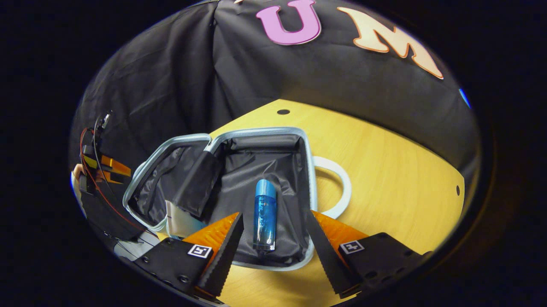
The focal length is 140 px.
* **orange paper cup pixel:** No orange paper cup in this image
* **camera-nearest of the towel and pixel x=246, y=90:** Not in this picture
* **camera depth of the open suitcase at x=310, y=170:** 21.8cm
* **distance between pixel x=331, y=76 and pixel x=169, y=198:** 67.3cm
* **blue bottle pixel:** x=264, y=214
